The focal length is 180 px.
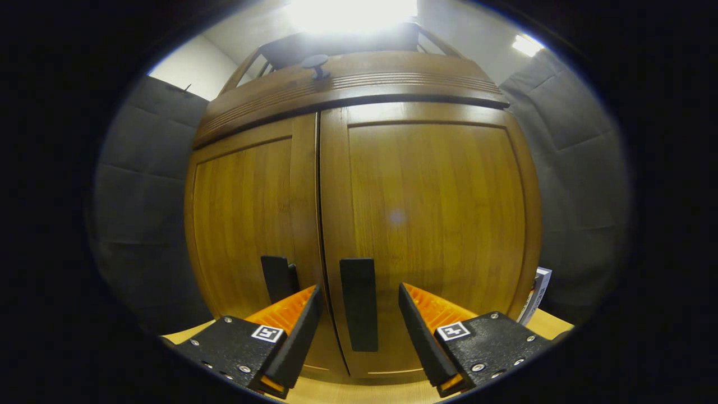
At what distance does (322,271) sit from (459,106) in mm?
286

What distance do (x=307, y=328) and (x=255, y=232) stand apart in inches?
5.91

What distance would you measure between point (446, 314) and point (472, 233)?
11.4cm

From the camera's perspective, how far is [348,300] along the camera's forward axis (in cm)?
15.0

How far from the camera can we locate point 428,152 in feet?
0.577

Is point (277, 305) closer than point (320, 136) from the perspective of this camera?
Yes

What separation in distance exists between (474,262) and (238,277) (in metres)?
0.304

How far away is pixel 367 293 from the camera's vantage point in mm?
150

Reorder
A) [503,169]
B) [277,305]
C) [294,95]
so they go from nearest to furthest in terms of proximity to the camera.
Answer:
1. [277,305]
2. [503,169]
3. [294,95]

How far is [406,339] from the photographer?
16.5 centimetres

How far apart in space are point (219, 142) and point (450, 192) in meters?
0.346

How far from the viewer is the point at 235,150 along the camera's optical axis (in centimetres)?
20.6

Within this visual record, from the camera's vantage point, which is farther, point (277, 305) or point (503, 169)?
point (503, 169)

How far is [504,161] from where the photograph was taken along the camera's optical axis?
16.1cm

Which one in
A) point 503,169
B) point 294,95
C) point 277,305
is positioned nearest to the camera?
point 277,305

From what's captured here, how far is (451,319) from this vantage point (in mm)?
75

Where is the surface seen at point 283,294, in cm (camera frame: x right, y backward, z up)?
(-7.6, -14.8, -10.0)

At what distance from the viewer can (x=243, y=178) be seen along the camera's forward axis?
200mm

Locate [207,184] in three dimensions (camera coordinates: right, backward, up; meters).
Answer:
(-0.243, -0.207, 0.038)

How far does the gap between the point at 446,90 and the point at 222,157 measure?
1.132ft

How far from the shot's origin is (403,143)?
180mm

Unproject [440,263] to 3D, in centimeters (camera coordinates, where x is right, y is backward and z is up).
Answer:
(8.4, -16.8, -6.9)
